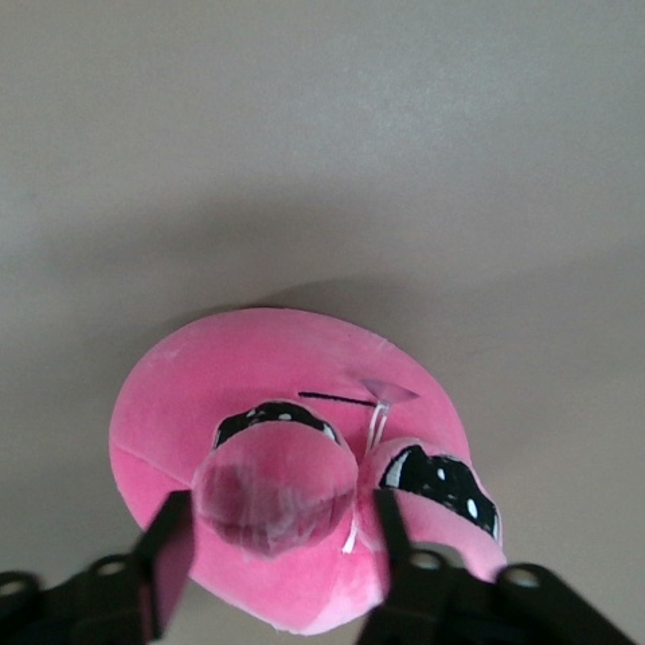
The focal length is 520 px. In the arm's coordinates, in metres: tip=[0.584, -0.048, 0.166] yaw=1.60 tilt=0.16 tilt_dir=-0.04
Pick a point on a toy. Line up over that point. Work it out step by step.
Toy: at (278, 413)
Where the gripper would land: (282, 513)
Offset right in the image ≈ -0.001 m
Offset up in the image ≈ 0.022 m
Image right, in the arm's axes = (cos(yaw), sin(yaw)) = (cos(1.60), sin(1.60)) = (-0.029, 1.000)
Image up, in the arm's axes = (-sin(yaw), cos(yaw)) = (-1.000, -0.029)
Move = offset right · image right + offset up · image up = -0.001 · (-0.029, 1.000) + 0.022 · (-1.000, -0.029) = (-0.022, -0.002) m
New position = tip + move = (0.584, -0.048) + (-0.022, -0.002) = (0.562, -0.050) m
Distance to move = √((-0.022)² + (-0.002)²) = 0.022 m
Lined up to begin with (within 0.02 m)? 0.022 ≥ 0.02, so no
